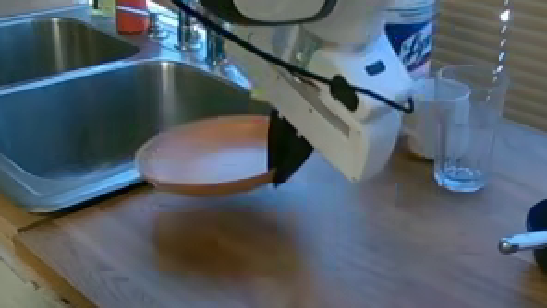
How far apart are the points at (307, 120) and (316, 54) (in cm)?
8.8
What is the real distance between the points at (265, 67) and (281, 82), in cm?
2.4
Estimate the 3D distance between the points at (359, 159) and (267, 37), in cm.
14.1
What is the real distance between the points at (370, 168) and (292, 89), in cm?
10.7
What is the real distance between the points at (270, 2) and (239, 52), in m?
0.193
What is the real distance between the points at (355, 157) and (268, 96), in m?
0.115
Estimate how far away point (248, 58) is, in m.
0.681
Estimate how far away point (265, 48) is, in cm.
66.2
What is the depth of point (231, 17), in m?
0.505
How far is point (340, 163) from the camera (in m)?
0.648
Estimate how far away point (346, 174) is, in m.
0.649
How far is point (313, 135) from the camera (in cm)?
66.0
